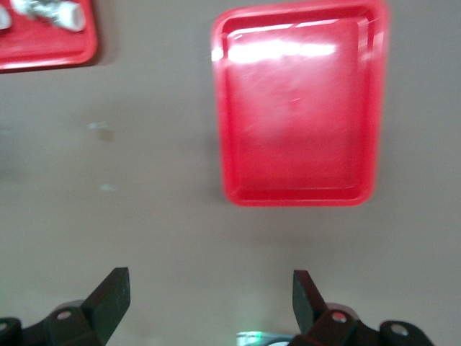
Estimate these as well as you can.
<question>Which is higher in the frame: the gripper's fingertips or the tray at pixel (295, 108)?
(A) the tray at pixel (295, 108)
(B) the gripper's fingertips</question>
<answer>(A)</answer>
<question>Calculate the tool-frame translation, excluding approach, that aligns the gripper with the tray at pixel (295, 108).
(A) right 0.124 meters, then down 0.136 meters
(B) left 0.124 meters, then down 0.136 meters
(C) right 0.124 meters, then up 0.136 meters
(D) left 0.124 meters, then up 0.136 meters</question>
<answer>(C)</answer>
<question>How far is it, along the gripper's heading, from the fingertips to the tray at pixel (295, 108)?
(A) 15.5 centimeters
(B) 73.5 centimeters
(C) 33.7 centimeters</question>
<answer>(C)</answer>
